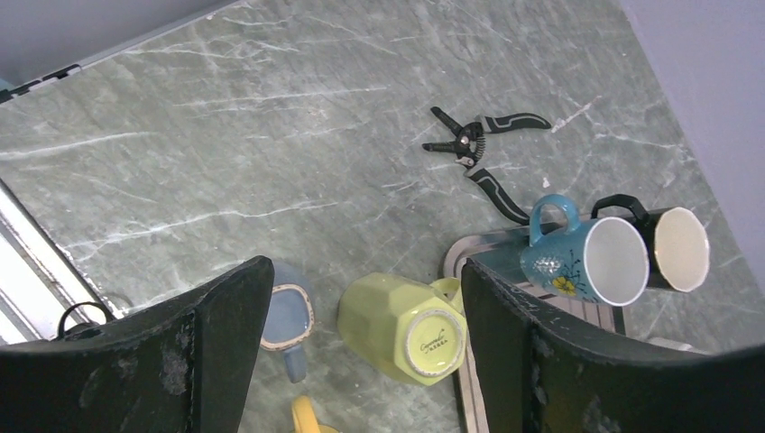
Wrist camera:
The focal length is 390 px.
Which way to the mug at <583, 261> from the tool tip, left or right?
right
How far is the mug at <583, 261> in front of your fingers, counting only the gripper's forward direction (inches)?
4.3
